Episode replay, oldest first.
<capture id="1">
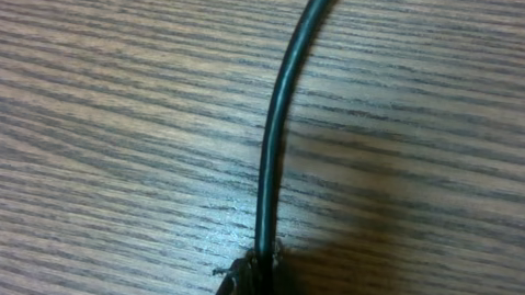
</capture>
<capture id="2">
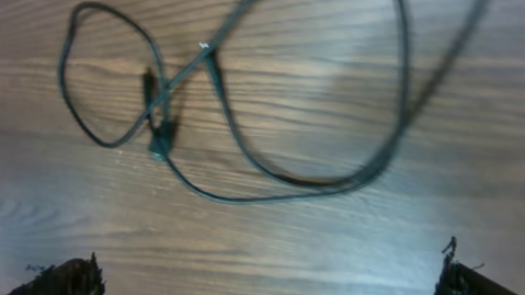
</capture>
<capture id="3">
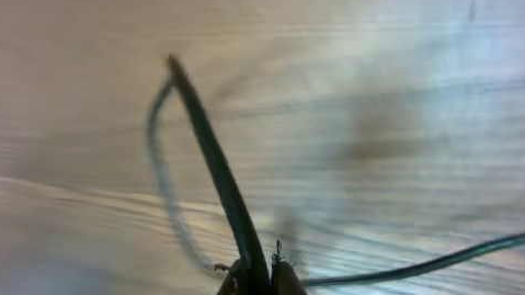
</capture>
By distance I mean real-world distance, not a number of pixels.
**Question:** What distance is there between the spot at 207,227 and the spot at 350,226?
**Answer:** Approximately 10.7 cm.

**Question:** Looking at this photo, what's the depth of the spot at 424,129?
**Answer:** Approximately 21.0 cm.

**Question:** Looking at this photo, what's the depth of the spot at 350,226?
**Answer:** Approximately 23.2 cm.

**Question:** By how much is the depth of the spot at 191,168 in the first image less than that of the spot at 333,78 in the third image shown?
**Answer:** 12.0 cm.

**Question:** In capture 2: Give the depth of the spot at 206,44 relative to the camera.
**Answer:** Approximately 25.9 cm.

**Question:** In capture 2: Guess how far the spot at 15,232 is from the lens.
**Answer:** Approximately 44.5 cm.

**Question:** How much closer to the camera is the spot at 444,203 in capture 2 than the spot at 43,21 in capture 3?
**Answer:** 7.8 cm.

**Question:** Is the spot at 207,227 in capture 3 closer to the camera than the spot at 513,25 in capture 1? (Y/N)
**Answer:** N.

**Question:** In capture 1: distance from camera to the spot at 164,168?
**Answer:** Approximately 10.7 cm.

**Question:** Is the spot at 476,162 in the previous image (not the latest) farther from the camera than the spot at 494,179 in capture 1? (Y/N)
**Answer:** Y.

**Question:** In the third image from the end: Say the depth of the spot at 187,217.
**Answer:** Approximately 10.4 cm.

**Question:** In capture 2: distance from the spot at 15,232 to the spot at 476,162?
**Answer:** Approximately 50.4 cm.

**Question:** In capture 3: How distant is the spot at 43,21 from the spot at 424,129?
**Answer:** Approximately 31.7 cm.

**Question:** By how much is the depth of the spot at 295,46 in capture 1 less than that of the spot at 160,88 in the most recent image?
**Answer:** 17.0 cm.

